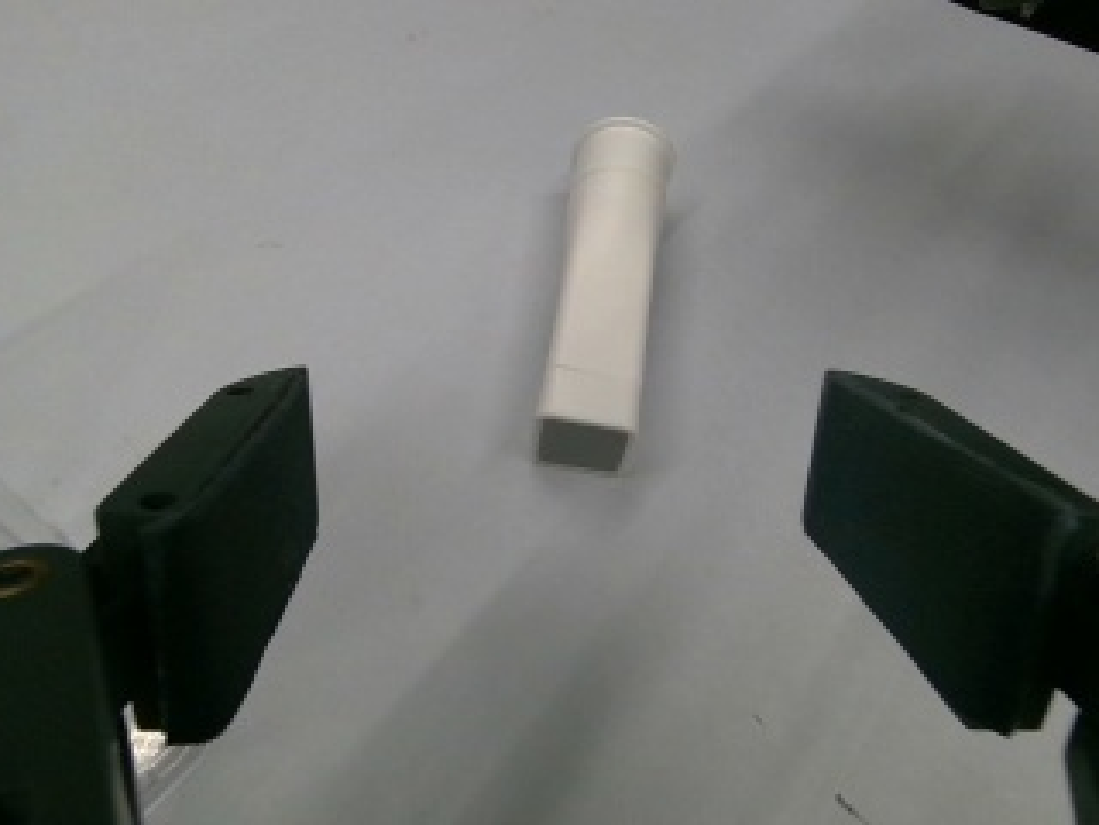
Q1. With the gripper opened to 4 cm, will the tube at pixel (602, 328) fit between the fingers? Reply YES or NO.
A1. YES.

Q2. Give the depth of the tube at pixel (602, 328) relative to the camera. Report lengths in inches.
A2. 6.2 in.

